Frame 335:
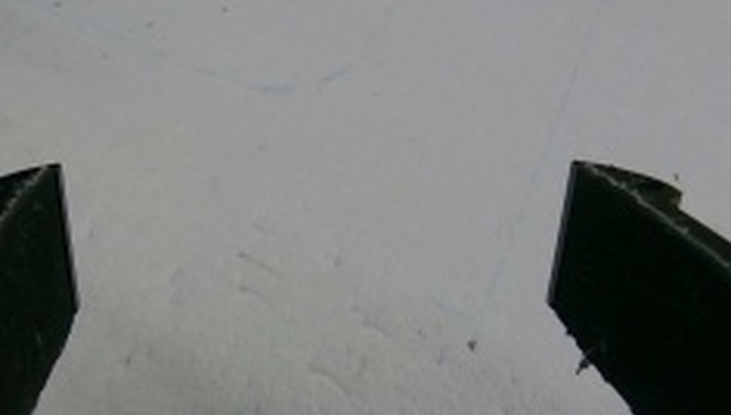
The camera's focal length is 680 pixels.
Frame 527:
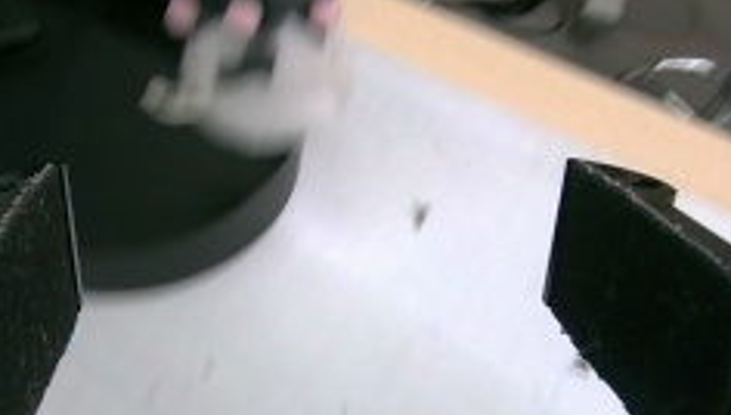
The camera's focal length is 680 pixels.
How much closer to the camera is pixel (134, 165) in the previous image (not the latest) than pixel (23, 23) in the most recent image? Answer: 10.3 centimetres.
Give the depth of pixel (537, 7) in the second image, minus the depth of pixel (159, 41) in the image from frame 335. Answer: 127.5 centimetres.
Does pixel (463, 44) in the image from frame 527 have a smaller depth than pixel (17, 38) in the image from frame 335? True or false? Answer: False.
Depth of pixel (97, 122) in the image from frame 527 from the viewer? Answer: 27.8 centimetres.
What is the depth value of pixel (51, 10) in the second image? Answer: 31.7 centimetres.
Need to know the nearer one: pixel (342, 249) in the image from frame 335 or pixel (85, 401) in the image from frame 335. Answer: Pixel (85, 401) in the image from frame 335.
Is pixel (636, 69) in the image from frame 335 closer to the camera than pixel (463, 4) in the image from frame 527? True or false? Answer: True.
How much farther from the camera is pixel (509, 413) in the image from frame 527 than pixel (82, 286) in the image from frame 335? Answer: 6.5 centimetres.
